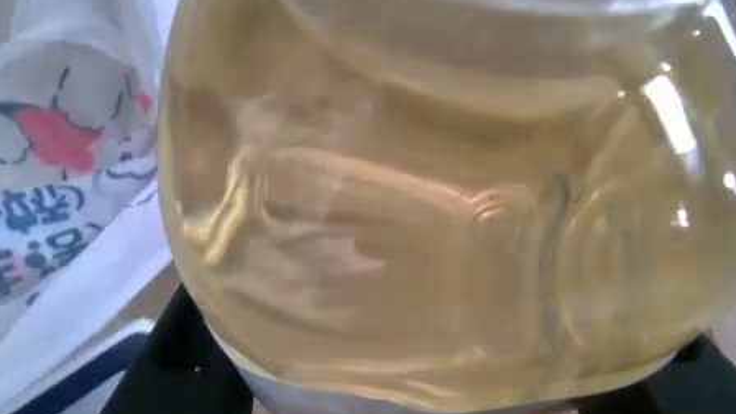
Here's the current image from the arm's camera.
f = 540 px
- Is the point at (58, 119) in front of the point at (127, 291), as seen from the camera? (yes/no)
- no
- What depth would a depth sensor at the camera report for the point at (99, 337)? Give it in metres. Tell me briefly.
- About 0.237 m.
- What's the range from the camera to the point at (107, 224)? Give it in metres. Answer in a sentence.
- It's roughly 0.290 m from the lens.
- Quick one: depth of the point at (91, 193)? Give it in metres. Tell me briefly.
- Roughly 0.295 m from the viewpoint.
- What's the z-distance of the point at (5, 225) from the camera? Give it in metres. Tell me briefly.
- Maybe 0.263 m.
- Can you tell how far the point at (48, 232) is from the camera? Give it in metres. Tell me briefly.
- Looks like 0.276 m.
